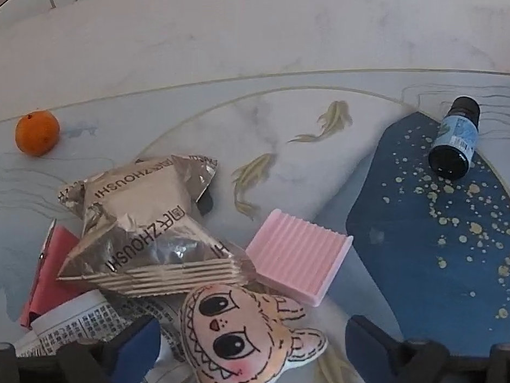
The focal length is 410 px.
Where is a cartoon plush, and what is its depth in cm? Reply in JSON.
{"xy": [250, 344], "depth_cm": 13.3}
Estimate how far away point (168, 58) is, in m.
0.34
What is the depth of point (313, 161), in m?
0.24
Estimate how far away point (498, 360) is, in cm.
7.5
